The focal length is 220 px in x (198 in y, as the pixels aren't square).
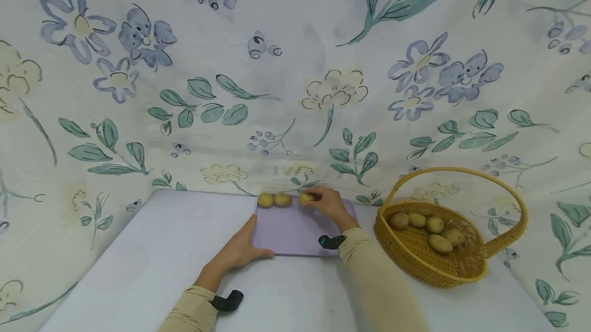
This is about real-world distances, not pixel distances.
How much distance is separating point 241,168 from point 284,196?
0.516 ft

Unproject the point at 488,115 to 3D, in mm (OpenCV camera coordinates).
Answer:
(415, -121, 466)

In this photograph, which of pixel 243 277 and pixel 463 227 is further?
pixel 463 227

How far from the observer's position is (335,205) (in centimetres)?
56.3

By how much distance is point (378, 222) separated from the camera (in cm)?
58.7

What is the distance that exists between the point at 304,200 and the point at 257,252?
0.200 meters

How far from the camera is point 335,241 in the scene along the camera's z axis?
492 mm

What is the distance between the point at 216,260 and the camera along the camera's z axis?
0.450 meters

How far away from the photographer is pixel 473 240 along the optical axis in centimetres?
55.2

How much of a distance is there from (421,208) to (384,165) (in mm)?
197

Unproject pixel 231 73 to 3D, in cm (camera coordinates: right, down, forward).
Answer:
(-12.4, -19.7, 43.2)

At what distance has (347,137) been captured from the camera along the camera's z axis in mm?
519

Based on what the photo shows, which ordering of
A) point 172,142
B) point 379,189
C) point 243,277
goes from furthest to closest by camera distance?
point 379,189, point 172,142, point 243,277

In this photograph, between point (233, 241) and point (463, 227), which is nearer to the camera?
point (233, 241)

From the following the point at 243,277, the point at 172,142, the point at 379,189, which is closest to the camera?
the point at 243,277

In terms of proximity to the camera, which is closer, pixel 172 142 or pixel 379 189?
pixel 172 142

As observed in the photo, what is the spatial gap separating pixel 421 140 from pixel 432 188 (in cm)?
19.6

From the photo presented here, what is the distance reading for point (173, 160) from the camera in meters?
0.610

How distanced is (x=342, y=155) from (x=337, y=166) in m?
0.046

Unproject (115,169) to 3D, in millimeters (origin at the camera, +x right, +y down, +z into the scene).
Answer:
(-420, 10, 530)

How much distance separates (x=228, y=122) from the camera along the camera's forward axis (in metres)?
0.503

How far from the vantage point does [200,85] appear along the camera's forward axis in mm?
459

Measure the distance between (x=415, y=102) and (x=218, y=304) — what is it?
591mm
